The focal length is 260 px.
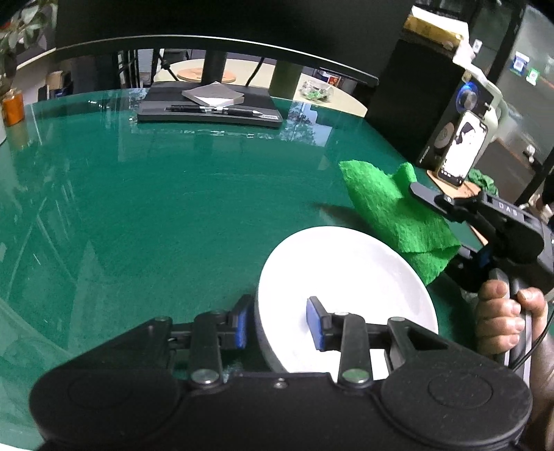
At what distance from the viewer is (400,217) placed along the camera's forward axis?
22.4 cm

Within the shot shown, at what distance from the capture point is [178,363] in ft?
0.422

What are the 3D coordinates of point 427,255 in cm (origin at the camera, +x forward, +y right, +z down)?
(21.8, 14.0, 1.4)

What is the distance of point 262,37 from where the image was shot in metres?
0.275

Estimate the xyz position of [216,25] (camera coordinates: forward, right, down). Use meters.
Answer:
(0.246, -0.086, -0.285)

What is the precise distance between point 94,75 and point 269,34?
1.831 meters

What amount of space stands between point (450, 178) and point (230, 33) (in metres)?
0.461

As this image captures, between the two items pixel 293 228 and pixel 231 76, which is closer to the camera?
pixel 293 228

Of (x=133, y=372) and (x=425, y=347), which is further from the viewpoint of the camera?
(x=425, y=347)

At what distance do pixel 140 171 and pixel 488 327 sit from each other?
0.371m

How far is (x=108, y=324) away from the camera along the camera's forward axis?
0.131 meters

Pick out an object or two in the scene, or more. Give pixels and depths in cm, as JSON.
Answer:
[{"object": "green cloth", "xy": [394, 211], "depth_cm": 22.5}, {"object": "white bowl", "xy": [346, 278], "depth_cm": 16.6}, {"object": "green table", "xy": [155, 209], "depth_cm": 20.4}]

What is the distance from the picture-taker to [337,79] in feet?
7.928

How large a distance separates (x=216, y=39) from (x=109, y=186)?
0.239m

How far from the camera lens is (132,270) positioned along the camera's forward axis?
0.162 meters

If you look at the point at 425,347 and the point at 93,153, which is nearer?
the point at 425,347

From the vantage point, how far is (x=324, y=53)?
1.017 feet

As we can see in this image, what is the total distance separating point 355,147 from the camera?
0.405 metres
